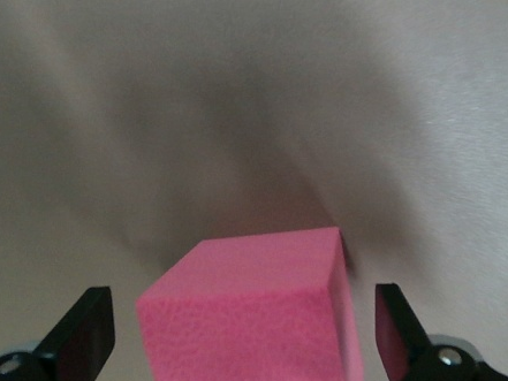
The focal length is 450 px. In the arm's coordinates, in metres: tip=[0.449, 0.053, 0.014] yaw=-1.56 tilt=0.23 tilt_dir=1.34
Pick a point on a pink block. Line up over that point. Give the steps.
Pink block: pixel (247, 324)
Where the gripper would land: (245, 292)
Gap right in the picture ≈ 0.011 m
Gap up in the picture ≈ 0.010 m, ignoring height (the point only appears below the landing spot because of the viewpoint)
Picture right, in the arm's axes = (cos(yaw), sin(yaw)) = (cos(-1.56), sin(-1.56)) = (0.011, -1.000)
Picture up, in the arm's axes = (-sin(yaw), cos(yaw)) = (1.000, 0.011)
Move = gap right × picture right + gap up × picture up = 0.011 × (0.011, -1.000) + 0.010 × (1.000, 0.011) = (0.010, -0.011) m
New position = tip + move = (0.449, 0.053) + (0.010, -0.011) = (0.459, 0.042) m
Distance to move = √(0.010² + (-0.011)²) = 0.015 m
Lined up already (within 0.02 m)? 0.015 < 0.02, so yes
